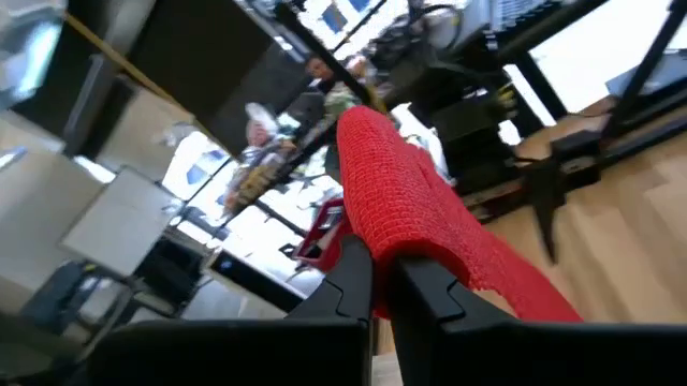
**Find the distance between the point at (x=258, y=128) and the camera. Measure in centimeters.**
340.3 centimeters

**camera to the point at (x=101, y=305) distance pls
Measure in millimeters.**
2829 millimeters

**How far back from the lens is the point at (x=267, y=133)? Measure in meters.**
3.338 meters

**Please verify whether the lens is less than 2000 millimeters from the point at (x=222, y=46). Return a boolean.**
False

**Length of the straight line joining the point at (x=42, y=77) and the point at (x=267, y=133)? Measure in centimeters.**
247.6 centimeters

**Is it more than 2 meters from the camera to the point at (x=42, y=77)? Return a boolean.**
True

